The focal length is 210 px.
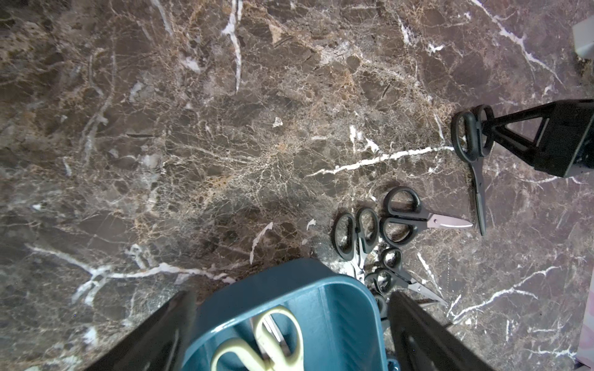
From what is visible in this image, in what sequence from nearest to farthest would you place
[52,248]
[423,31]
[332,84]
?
[52,248] < [332,84] < [423,31]

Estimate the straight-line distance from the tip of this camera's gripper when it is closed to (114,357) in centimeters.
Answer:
6.2

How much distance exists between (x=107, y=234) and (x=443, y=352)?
21.3cm

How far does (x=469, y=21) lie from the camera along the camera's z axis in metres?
0.266

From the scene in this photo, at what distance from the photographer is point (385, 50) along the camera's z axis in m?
0.229

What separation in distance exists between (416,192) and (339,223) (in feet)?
0.386

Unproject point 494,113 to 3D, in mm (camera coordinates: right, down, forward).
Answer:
(292, -97, 298)

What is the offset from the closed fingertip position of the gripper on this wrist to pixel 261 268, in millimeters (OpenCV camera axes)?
(-29, 27, 109)

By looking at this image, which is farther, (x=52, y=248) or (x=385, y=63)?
(x=385, y=63)

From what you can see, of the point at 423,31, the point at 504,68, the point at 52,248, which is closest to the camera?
the point at 52,248

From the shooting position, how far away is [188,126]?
0.568 ft

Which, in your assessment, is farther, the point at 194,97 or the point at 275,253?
the point at 275,253

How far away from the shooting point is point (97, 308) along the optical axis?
0.536ft

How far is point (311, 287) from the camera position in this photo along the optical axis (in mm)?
146

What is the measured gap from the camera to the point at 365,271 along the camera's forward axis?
0.815 feet

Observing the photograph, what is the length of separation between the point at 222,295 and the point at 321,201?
122 millimetres

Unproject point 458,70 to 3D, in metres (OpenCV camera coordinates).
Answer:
(0.216, -0.138, 0.268)

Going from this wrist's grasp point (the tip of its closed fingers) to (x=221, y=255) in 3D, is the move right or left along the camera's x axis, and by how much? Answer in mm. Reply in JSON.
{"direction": "left", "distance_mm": 63}

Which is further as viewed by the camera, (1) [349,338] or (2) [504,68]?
(2) [504,68]

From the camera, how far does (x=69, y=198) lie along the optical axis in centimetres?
15.2

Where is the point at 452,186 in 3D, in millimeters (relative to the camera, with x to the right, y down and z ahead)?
(221, 2, 284)

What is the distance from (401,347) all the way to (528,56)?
17.81 inches

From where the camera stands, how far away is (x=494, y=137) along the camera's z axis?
0.276 m

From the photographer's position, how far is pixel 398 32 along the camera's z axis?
23.3cm

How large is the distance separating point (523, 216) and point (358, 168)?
0.340 m

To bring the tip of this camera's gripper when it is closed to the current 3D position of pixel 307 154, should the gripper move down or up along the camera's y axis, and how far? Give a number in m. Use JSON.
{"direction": "up", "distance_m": 0.079}

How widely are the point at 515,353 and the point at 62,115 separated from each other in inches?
27.45
